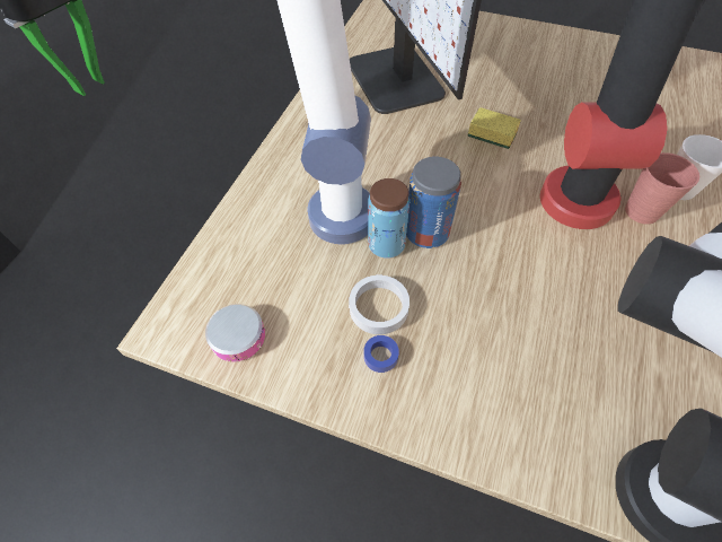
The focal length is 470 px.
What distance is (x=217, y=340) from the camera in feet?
2.285

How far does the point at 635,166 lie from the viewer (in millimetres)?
743

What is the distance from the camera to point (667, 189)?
2.513 feet

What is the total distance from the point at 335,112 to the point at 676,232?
64.7cm

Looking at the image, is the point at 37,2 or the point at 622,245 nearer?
the point at 37,2

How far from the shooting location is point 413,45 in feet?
3.318

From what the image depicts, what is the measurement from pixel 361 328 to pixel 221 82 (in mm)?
1948

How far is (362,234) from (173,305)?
0.336 meters

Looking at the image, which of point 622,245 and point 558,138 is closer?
point 622,245

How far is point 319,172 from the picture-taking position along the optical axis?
704 mm

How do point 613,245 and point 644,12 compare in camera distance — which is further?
point 613,245

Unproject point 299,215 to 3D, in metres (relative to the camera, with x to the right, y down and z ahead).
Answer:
(-0.114, -0.103, 0.874)

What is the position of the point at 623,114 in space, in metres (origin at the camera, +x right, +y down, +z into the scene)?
(0.382, -0.228, 0.689)

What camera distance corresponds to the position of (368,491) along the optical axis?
126.9 cm

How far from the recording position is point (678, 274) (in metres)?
0.488

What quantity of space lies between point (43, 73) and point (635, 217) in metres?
2.684

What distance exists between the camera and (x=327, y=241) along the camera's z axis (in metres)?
0.831
